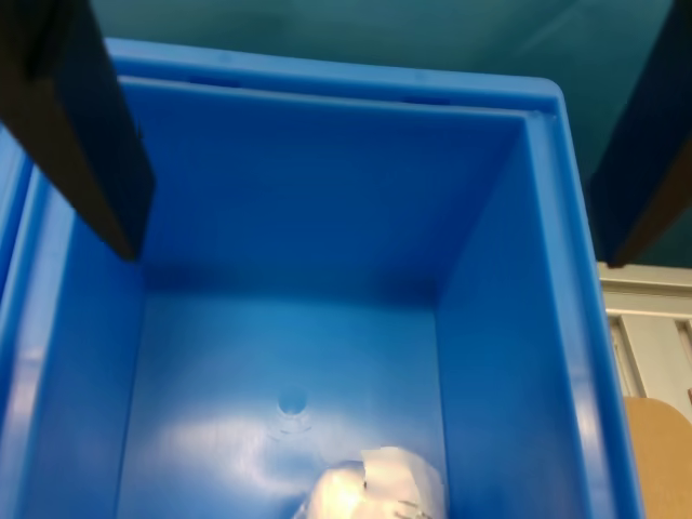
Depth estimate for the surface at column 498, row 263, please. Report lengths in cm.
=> 23.4cm.
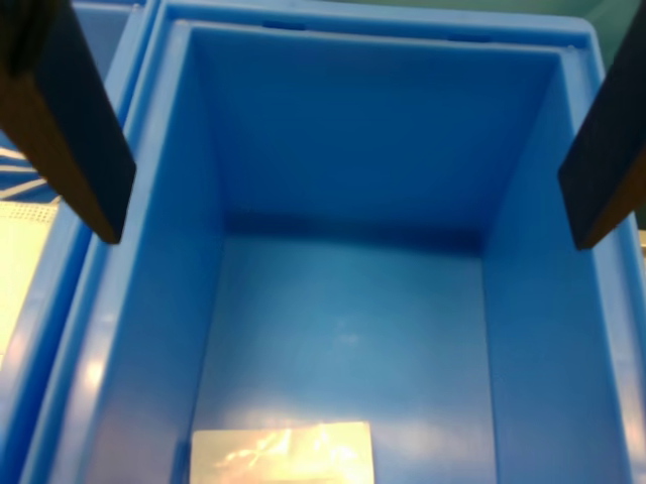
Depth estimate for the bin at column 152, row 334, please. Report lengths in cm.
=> 19.9cm.
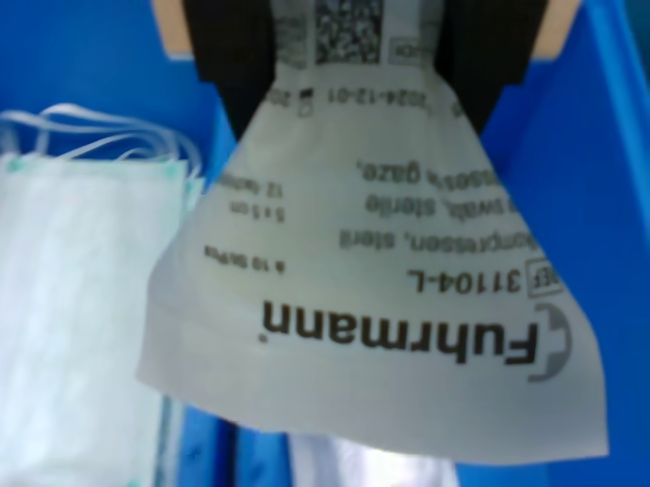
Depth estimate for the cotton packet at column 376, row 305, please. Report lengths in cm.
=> 8.9cm.
